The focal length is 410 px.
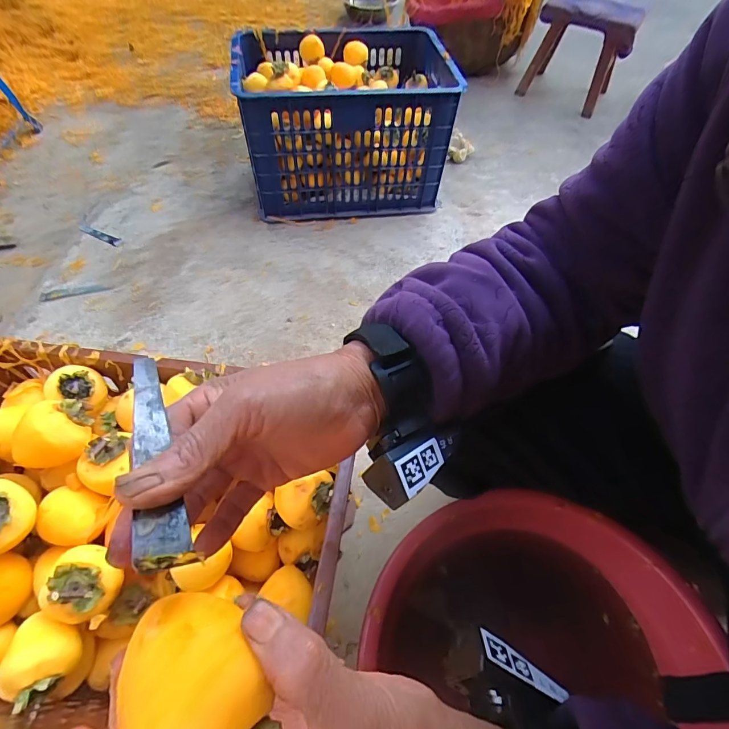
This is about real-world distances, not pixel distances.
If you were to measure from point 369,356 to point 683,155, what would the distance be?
0.619 feet

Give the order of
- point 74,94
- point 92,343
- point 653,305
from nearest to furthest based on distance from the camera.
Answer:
point 653,305 → point 92,343 → point 74,94

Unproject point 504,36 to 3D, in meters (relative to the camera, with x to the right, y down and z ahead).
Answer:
(0.493, -1.152, 1.425)

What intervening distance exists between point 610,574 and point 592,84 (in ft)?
5.421

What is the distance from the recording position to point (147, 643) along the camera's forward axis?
154 millimetres

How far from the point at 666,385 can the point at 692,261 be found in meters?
0.080

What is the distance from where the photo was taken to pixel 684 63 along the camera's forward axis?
206 mm

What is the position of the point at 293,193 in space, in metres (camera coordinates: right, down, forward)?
(-0.187, -0.451, 1.074)

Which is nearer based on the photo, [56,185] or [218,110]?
[56,185]

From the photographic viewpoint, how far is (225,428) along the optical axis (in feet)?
0.609

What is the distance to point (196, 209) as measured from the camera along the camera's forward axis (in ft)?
3.774

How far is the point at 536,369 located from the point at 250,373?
0.198 m

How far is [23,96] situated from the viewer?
144.4cm

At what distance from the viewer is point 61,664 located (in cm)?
33.9

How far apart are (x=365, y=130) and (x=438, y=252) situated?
33.5 centimetres

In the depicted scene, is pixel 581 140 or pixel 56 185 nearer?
pixel 56 185

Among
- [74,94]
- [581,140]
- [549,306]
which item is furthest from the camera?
[74,94]

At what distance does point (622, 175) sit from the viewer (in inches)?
9.27

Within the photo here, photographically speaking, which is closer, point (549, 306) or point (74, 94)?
point (549, 306)

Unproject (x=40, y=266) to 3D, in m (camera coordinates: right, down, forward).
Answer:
(-0.821, -0.247, 1.028)

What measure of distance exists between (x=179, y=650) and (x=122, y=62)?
216.6cm

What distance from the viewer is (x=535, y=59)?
4.860 feet

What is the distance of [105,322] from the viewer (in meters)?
0.827
